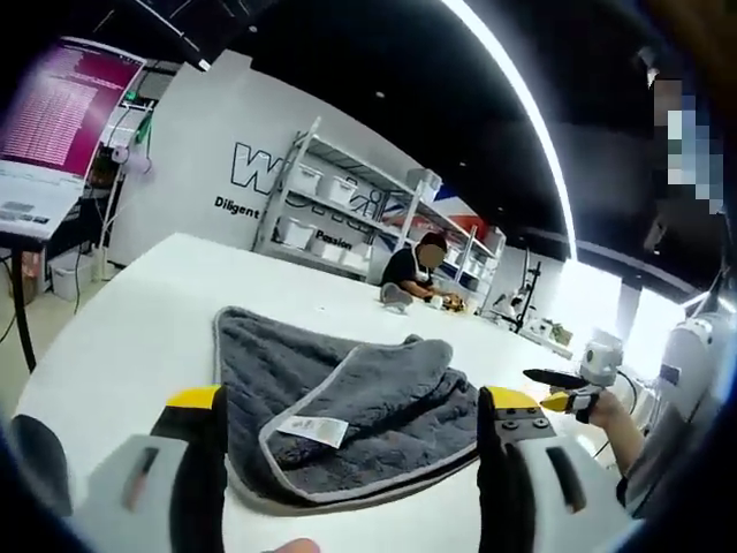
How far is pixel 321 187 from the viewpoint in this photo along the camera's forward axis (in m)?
2.288

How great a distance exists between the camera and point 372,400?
0.217m

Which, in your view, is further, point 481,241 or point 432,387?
point 481,241

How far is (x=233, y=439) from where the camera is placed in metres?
0.137

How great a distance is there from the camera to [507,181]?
3.042 meters

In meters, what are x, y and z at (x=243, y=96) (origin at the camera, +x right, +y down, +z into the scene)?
(-1.280, -1.977, 1.834)

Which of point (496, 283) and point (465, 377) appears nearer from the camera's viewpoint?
point (465, 377)

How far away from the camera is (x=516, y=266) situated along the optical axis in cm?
547.5

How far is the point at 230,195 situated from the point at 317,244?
111.6cm

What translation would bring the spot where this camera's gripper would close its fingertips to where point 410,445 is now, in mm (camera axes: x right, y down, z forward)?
(49, 108, 65)

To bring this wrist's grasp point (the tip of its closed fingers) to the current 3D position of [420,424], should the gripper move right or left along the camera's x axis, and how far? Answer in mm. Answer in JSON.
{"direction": "right", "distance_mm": 69}

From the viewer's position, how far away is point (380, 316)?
75.7 centimetres

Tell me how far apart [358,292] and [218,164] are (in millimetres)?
2159

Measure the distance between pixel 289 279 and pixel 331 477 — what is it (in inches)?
28.03

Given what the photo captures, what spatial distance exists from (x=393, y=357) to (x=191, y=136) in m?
2.692

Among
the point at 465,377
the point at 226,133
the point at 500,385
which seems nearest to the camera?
the point at 465,377

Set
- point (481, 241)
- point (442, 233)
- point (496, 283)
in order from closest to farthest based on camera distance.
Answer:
point (442, 233)
point (481, 241)
point (496, 283)

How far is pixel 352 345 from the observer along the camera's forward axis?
42.7 cm

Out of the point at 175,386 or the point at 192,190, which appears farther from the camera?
the point at 192,190

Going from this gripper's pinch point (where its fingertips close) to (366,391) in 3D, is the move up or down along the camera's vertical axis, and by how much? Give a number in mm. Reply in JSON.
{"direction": "down", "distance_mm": 70}

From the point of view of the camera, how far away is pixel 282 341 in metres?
0.335

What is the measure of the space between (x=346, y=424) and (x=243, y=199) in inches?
104.50

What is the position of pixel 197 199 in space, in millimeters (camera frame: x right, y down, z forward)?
(-1699, -818, 1996)

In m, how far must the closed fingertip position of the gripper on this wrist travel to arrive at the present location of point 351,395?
0.131

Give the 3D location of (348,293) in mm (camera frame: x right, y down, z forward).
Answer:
(-52, 54, 935)

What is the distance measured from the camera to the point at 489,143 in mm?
2385

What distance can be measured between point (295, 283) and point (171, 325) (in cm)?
52.4
